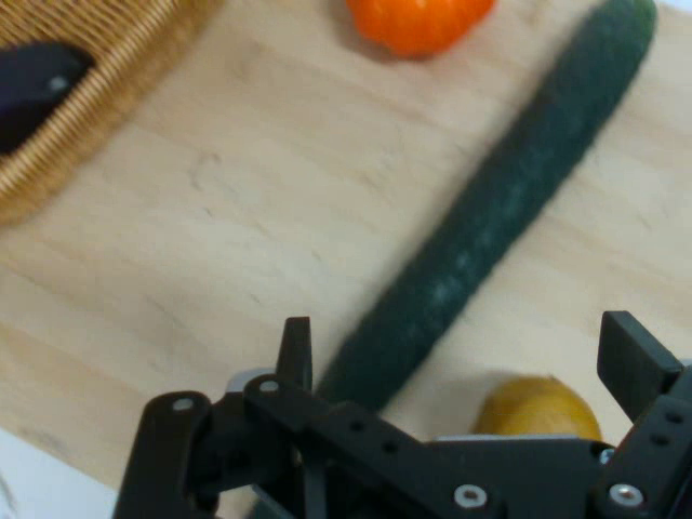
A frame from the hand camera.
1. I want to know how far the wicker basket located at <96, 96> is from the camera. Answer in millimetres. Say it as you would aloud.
Two hundred ninety-three millimetres
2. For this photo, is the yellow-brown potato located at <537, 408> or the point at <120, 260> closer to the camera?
The yellow-brown potato located at <537, 408>
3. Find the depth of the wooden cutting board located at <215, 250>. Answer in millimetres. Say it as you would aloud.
Three hundred twenty-six millimetres
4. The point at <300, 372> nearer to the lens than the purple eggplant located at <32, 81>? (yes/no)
Yes
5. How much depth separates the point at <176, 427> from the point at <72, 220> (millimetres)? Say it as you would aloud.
Two hundred eleven millimetres
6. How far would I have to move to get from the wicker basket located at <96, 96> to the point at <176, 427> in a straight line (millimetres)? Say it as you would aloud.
Two hundred seventeen millimetres
